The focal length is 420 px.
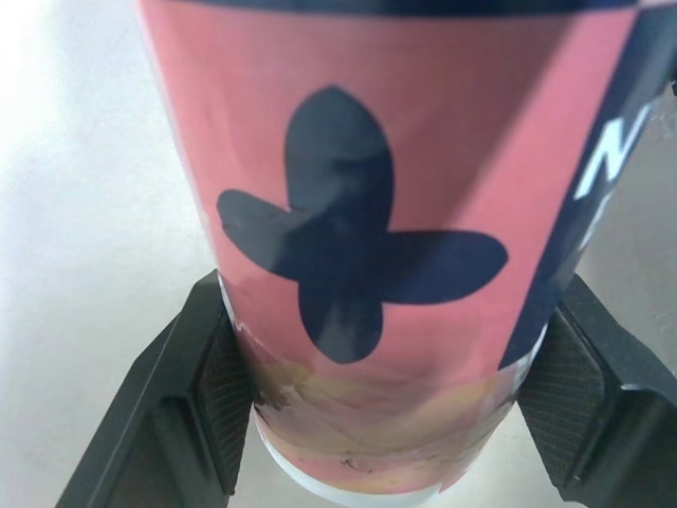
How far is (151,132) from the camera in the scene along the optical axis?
143mm

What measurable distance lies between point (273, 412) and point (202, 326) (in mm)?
19

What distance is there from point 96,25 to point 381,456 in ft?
0.594

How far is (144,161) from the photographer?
0.140m

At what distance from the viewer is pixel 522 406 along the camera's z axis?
77 mm

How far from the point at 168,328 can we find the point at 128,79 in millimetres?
122

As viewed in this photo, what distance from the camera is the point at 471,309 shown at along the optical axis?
52 millimetres

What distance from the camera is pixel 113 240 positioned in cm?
13.3

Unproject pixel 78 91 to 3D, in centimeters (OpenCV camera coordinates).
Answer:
(-9.5, -6.0, 15.0)

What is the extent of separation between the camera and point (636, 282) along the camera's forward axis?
120 millimetres

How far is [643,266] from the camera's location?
0.396ft

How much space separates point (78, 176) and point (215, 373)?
114 millimetres

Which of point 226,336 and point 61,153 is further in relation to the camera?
point 61,153

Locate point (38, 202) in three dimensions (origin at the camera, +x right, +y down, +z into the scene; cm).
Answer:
(-10.2, -1.8, 13.9)

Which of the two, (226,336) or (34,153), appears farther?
(34,153)

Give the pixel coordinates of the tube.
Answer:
[371,211]

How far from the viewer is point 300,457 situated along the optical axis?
73 millimetres
